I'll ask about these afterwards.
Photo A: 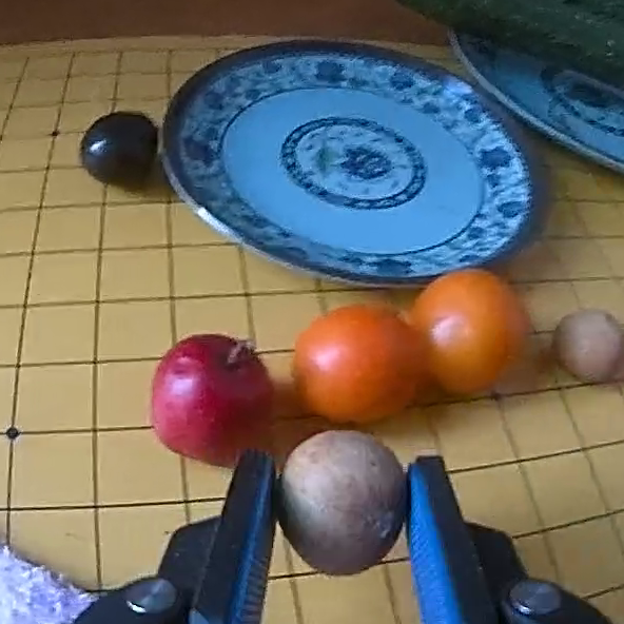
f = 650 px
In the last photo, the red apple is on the left.
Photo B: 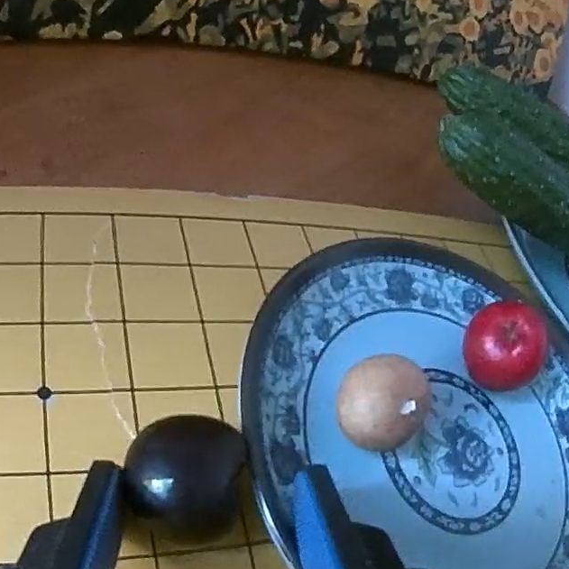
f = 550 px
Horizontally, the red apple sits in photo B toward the right.
